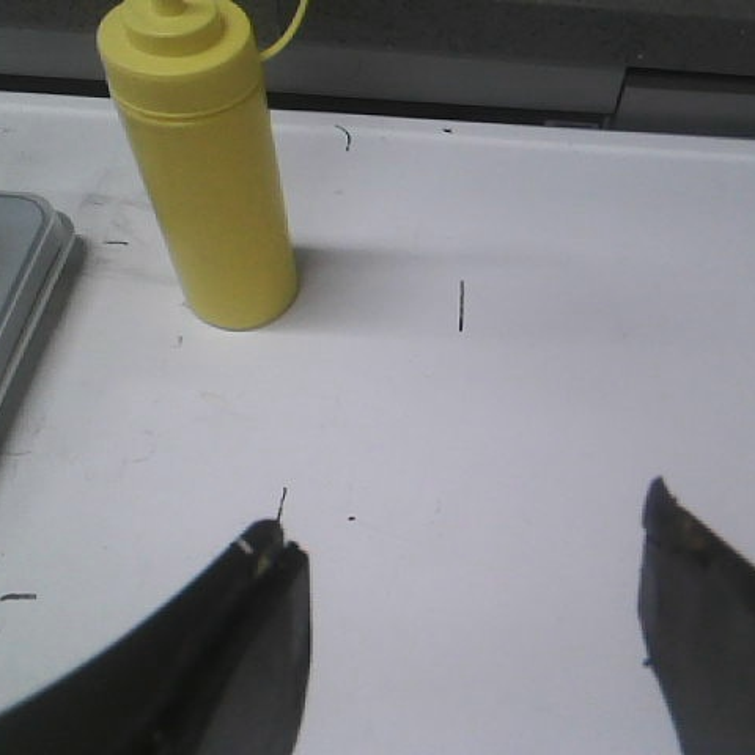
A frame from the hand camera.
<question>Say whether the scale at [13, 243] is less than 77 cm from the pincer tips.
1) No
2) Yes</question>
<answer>2) Yes</answer>
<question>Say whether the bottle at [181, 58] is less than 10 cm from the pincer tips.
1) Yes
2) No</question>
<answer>2) No</answer>
